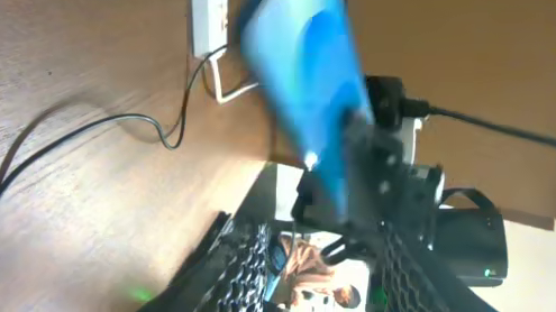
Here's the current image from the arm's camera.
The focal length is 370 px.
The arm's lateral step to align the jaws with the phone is 1.4 cm left.
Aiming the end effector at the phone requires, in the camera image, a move up.
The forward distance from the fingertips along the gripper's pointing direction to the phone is 7.2 cm.
